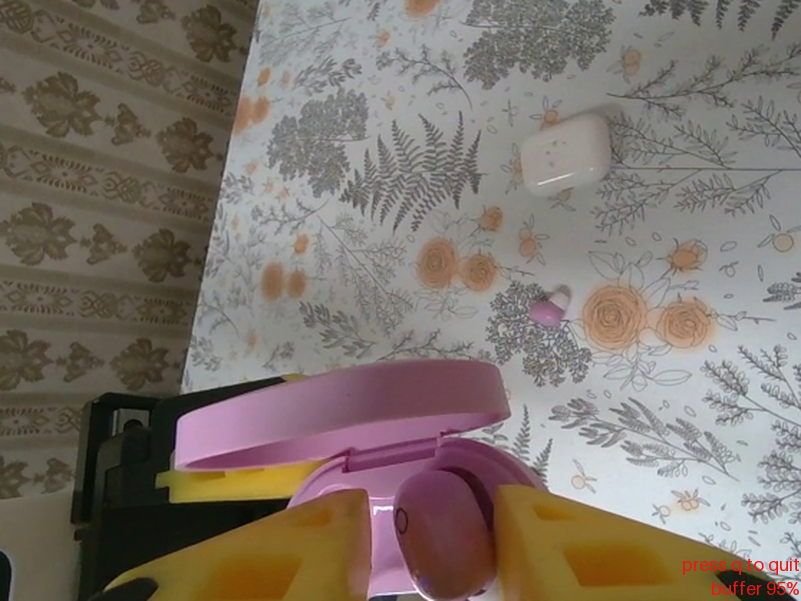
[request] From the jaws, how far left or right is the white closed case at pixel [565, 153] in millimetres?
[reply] Right by 89 millimetres.
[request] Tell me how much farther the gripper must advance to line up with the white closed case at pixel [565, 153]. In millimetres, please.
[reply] Approximately 289 millimetres.
